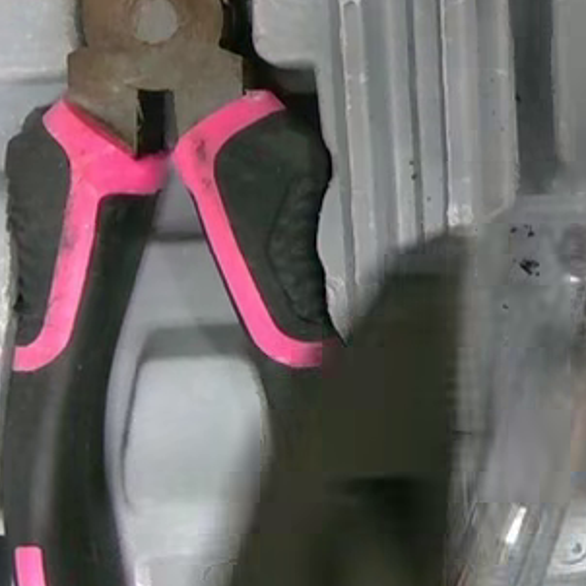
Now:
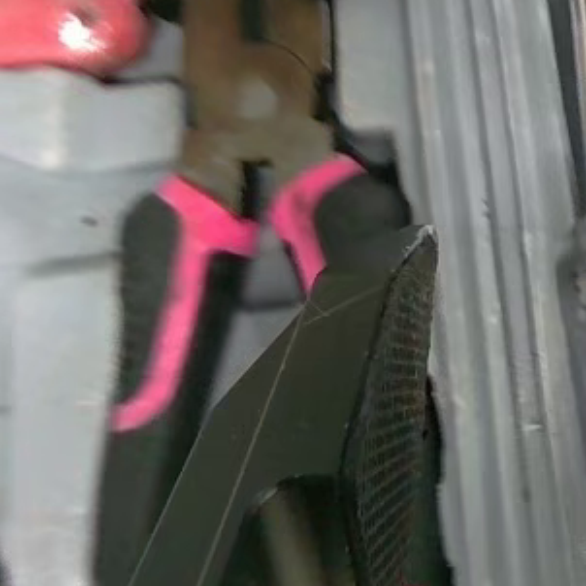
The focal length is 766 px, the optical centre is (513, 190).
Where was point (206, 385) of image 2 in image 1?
[107, 329]
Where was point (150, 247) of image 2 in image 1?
[37, 184]
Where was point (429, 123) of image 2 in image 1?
[354, 64]
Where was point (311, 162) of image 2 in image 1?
[217, 98]
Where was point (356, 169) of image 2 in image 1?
[270, 107]
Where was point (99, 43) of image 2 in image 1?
out of view
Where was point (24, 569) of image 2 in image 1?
out of view
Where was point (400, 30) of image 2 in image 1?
out of view
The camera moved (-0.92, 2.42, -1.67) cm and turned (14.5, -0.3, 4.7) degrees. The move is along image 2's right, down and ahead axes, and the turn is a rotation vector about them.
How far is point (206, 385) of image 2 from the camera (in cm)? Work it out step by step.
In image 1: (107, 329)
Lens distortion: small
With the camera's turn undone = (107, 329) rotated by (-14.5, 0.3, -4.7) degrees = (98, 580)
Disparity in y = 580 - 385 = 195 px
Pixels from centre = 580 - 190 = 390 px
Depth = (focal length · move down - pixels from centre · move ahead) / disparity = (766 · 2.42 - 390 · (-1.67)) / 195 = (1853.72 - (-651.3)) / 195 = 2505.02 / 195 = 12.8 cm
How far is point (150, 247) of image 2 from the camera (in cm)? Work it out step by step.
In image 1: (37, 184)
Lens distortion: too large to triangulate
Depth ≈ 12.8 cm
